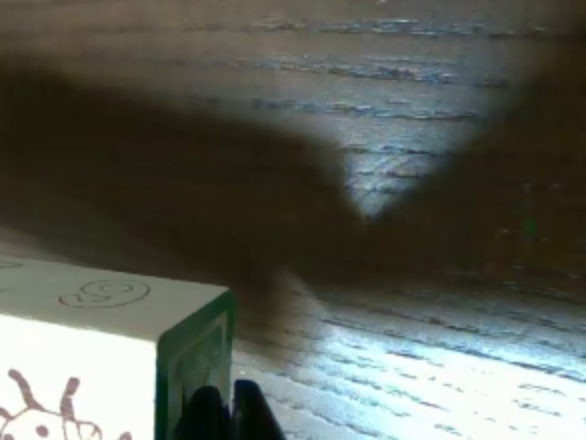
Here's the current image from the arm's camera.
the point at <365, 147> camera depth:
9.7 cm.
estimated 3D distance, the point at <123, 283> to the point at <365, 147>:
4.3 cm.
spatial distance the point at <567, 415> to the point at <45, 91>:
10.5 cm.
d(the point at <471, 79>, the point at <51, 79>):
7.8 cm.
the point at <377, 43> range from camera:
9.1 cm.
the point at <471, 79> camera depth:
8.7 cm.
